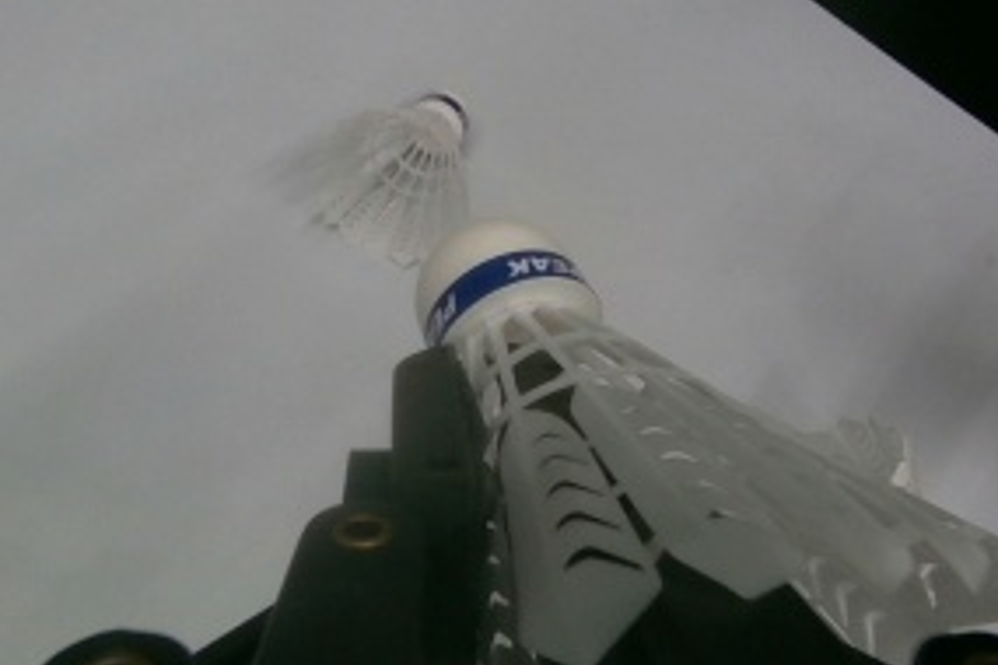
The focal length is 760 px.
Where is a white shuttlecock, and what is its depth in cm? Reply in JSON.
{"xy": [393, 204], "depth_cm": 31.9}
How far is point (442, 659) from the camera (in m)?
0.078
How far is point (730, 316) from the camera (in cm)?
32.6
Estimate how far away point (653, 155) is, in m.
0.358
